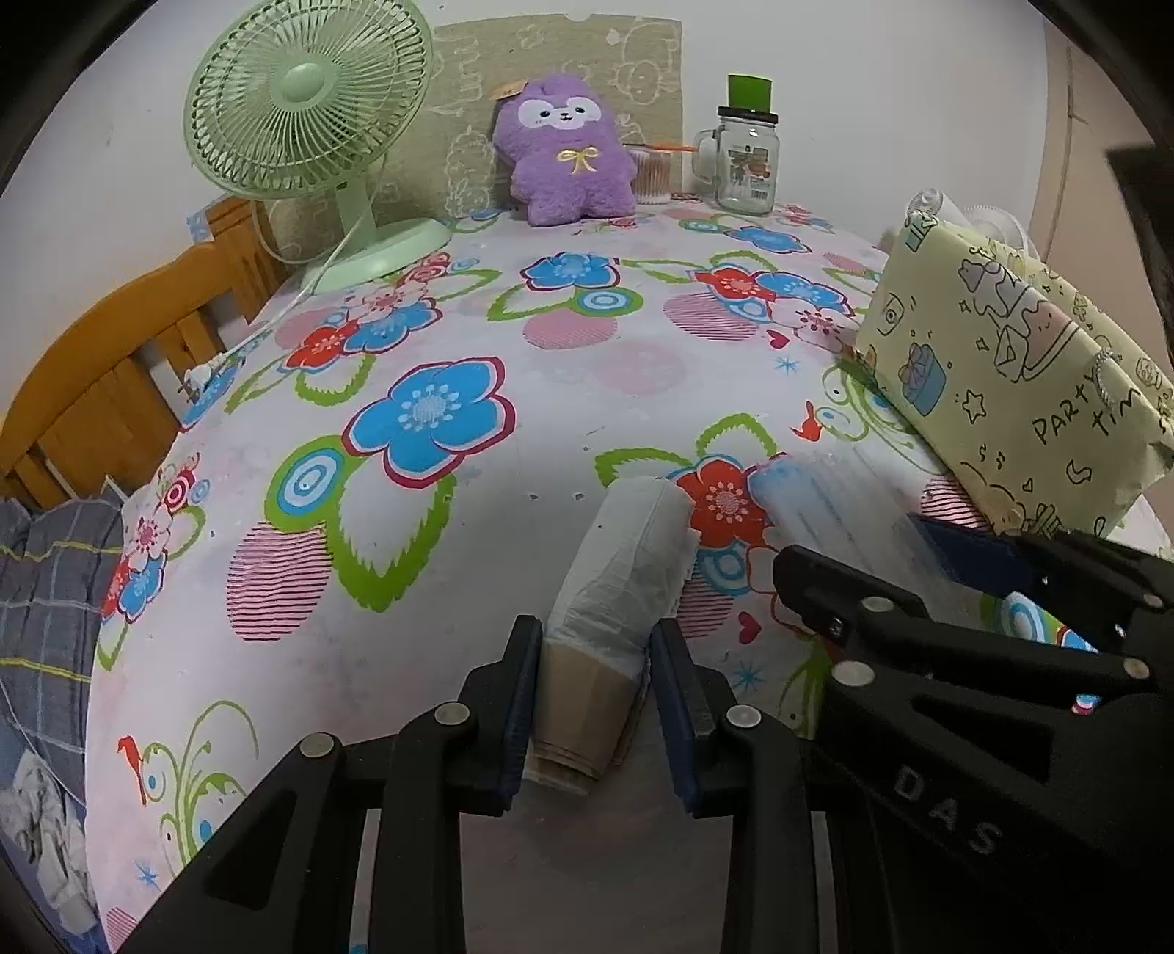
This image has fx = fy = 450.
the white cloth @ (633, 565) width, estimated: 1.3 inches
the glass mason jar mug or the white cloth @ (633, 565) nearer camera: the white cloth
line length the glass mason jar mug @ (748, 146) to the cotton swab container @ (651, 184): 5.1 inches
